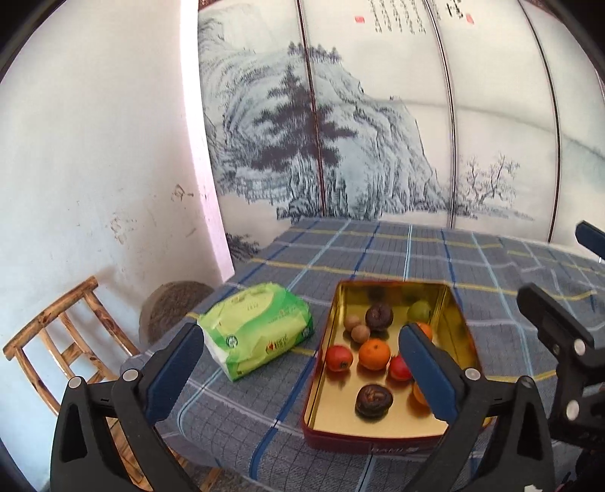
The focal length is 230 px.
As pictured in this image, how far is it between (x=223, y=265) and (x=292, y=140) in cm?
71.7

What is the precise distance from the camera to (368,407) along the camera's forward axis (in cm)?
18.8

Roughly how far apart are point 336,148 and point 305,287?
1.831ft

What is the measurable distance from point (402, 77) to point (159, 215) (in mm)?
1051

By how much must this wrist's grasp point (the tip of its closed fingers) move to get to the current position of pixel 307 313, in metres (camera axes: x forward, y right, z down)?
(0.166, 0.008, 0.038)

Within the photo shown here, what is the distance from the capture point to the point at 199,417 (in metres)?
0.199

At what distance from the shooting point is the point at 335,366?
24.0 cm

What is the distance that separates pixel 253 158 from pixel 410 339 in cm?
91.1

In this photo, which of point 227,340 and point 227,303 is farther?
point 227,303

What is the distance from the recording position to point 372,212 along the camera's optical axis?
0.823 meters

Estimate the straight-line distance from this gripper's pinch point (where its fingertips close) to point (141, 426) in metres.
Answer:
0.102

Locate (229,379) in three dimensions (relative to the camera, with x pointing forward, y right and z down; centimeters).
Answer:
(25.1, -8.9, 15.2)

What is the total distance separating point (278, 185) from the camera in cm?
88.5

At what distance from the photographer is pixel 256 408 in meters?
0.214

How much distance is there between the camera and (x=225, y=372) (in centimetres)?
24.5

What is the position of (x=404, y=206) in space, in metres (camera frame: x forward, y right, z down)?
(0.772, 0.375, -0.184)

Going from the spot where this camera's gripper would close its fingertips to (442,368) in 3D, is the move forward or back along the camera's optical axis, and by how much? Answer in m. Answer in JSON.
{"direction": "back", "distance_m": 0.063}

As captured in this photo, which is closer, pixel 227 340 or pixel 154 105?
pixel 227 340

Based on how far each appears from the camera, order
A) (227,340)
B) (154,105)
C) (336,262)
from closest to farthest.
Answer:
(227,340), (336,262), (154,105)

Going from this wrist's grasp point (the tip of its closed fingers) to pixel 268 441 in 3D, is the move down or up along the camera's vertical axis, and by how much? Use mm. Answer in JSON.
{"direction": "down", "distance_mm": 148}

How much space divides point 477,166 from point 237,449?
96.1 cm

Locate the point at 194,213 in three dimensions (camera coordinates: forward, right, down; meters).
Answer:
(0.992, -0.493, -0.203)

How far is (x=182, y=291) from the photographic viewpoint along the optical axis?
86.1 centimetres

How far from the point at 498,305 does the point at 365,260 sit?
0.304m

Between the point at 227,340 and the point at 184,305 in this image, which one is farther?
the point at 184,305

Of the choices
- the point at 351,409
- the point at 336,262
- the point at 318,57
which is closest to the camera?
the point at 351,409

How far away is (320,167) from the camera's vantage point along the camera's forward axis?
803 millimetres
